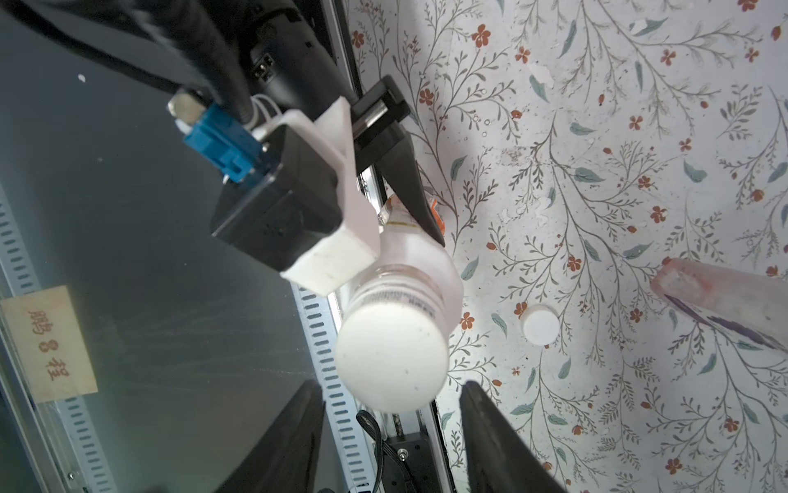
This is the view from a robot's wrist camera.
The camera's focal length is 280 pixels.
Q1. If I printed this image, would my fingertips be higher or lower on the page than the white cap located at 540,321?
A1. Lower

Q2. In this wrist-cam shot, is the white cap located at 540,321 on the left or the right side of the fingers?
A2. Right

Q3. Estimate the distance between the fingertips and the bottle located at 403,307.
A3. 34 millimeters

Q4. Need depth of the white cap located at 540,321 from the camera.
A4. 304 millimeters

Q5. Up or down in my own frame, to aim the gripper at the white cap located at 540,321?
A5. Down

